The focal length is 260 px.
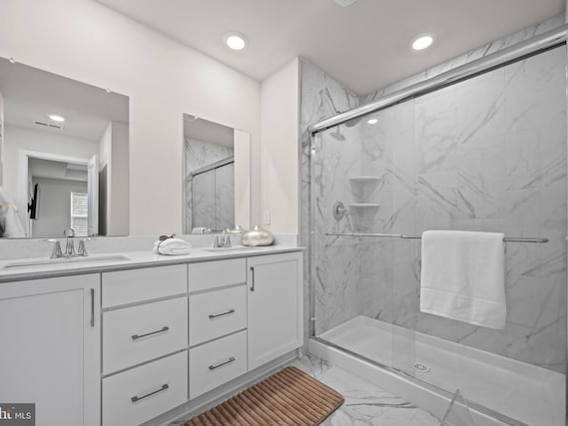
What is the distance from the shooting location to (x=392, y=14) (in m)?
1.72

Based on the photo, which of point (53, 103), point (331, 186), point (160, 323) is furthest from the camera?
point (331, 186)

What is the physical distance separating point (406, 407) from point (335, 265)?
112 cm

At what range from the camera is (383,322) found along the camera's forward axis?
7.21 feet

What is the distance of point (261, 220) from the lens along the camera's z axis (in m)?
2.45

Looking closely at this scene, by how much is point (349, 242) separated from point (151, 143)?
5.96ft

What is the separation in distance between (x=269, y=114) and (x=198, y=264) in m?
1.62

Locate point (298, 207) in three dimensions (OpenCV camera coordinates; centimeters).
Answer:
(13, -5, 214)

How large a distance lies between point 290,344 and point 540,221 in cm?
177

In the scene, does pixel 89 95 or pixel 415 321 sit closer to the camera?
pixel 89 95

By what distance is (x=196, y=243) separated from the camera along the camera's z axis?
205 cm

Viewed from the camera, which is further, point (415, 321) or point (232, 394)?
point (415, 321)

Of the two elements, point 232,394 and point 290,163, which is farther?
point 290,163

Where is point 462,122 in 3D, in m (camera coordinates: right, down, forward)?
(1.32, -0.67, 1.89)

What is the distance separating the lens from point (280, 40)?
1.98 m

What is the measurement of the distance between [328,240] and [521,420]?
1.53 metres

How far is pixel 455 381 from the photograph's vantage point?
63.6 inches

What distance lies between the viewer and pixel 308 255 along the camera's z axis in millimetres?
2223

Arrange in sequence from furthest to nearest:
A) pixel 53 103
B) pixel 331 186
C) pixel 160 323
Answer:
pixel 331 186
pixel 53 103
pixel 160 323

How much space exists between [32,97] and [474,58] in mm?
3070

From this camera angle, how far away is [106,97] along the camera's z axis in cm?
168

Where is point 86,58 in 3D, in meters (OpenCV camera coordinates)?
(-1.22, -0.96, 1.60)

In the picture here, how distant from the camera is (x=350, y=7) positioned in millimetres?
1666
